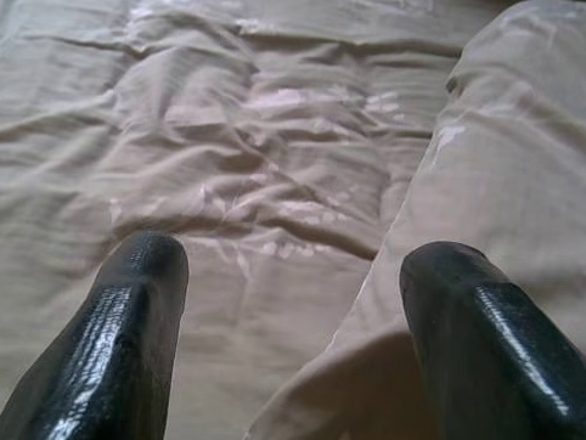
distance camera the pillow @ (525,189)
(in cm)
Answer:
about 37.4 centimeters
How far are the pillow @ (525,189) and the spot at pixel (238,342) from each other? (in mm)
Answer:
about 239 millimeters
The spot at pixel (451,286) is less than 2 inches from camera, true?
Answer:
no
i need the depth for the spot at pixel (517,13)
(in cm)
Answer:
about 59.1 centimeters
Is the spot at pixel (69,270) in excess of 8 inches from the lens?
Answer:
yes
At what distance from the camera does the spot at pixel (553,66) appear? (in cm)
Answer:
about 49.9 centimeters
